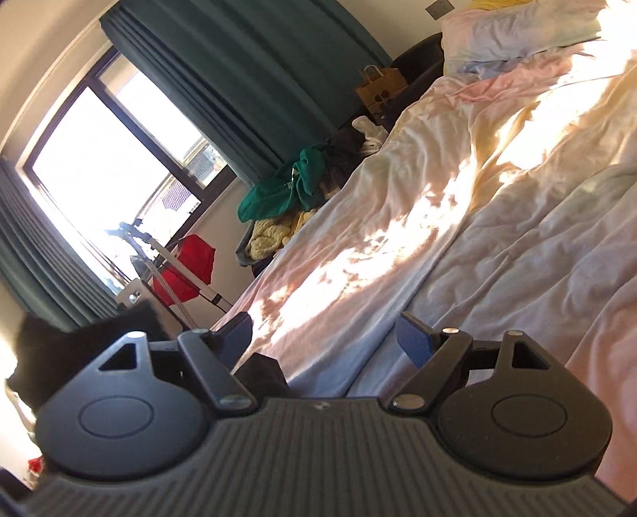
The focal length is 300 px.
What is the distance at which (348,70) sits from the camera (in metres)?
1.659

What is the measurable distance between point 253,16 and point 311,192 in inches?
49.57

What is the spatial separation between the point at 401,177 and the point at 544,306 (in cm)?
41.6

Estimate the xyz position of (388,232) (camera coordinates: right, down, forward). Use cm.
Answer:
(10.3, -2.5, 47.9)

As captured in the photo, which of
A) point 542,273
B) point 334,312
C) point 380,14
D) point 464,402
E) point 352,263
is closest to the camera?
point 464,402

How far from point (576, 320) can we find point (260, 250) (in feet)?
4.755

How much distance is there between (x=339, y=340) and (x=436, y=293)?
0.138m

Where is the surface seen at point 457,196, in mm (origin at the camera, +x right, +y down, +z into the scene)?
(190, -74, 396)

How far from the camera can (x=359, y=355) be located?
0.311 m

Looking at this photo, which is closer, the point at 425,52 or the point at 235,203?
the point at 425,52

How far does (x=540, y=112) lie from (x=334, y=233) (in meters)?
0.453

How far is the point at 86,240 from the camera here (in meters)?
1.643

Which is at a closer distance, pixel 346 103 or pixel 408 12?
pixel 408 12

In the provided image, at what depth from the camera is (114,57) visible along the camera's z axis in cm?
135.8

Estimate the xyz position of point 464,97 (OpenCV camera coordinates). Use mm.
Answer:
(332, -359, 590)

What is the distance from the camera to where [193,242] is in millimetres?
1401

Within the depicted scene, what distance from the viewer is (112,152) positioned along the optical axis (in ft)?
5.191

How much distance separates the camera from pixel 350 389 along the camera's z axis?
287 mm

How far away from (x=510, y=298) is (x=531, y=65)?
57.2 centimetres

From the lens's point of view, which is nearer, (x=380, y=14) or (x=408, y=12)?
(x=408, y=12)

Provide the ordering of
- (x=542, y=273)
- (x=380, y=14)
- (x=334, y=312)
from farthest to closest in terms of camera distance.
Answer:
1. (x=380, y=14)
2. (x=334, y=312)
3. (x=542, y=273)

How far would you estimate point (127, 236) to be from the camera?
44.08 inches

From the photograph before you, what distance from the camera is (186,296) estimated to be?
4.479ft
